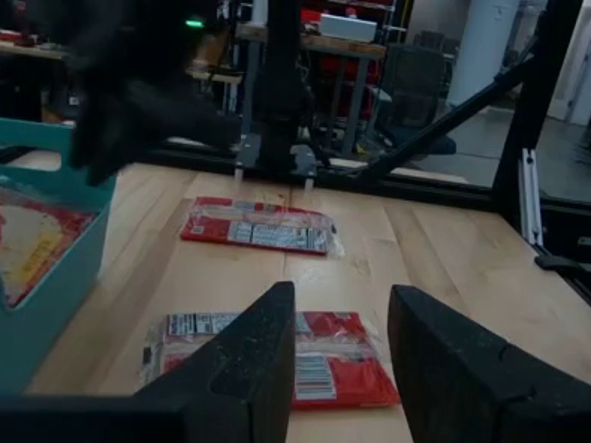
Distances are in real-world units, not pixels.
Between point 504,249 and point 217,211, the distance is 0.39 metres.
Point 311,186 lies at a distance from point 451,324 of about 0.69 metres.
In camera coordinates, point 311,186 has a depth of 0.77 metres.
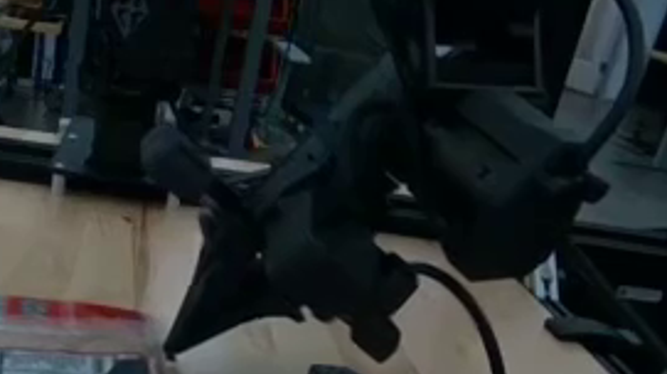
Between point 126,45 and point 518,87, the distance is 0.36 metres.
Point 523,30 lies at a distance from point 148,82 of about 0.36 metres.
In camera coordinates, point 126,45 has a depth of 0.66 metres.
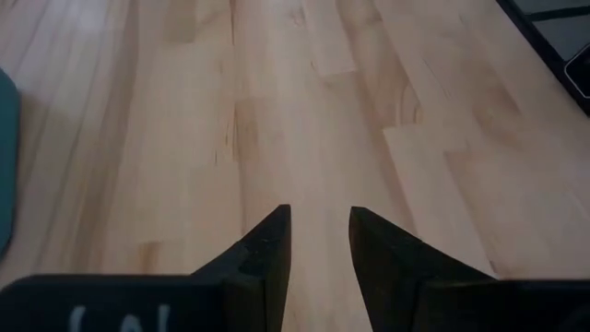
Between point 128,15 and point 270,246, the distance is 0.46 metres.
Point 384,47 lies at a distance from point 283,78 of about 0.13 metres.
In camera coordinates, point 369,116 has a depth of 0.30 metres.
